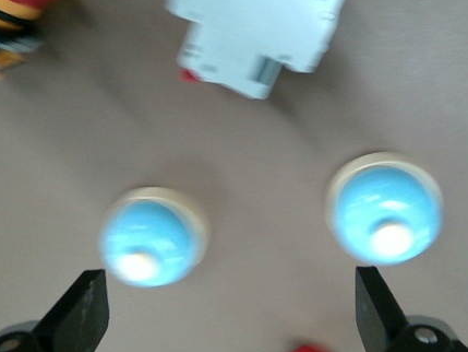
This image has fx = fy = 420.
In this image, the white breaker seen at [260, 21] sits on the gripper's right.
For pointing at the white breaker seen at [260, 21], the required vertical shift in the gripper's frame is up.
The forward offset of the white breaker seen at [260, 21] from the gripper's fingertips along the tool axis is 5.2 centimeters.
